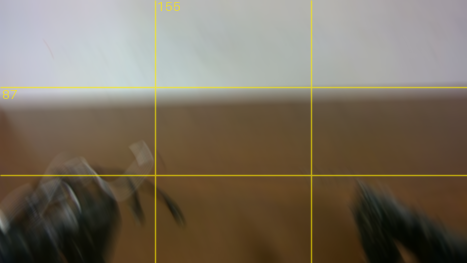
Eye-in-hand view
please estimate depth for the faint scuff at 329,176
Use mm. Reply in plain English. Roughly 339mm from the viewpoint.
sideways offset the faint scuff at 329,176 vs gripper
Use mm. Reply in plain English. 139mm right or so.
